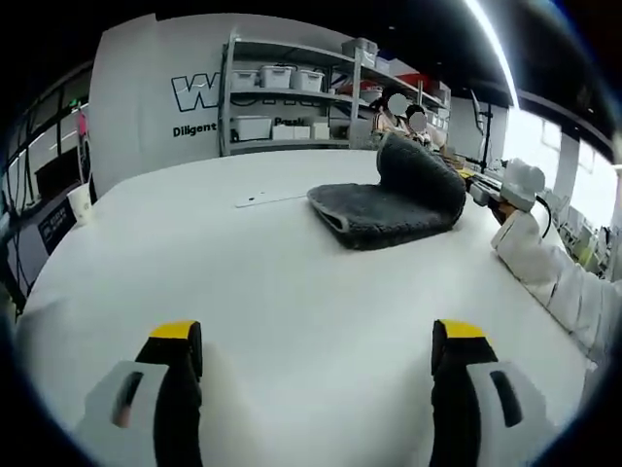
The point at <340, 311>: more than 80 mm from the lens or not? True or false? true
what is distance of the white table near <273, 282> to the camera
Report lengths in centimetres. 18.0 cm
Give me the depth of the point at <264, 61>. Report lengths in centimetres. 183.2 cm
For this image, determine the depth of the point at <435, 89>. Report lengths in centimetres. 339.2 cm
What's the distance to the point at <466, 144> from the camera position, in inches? 167.6 in
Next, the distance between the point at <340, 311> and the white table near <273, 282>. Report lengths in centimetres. 6.6 cm
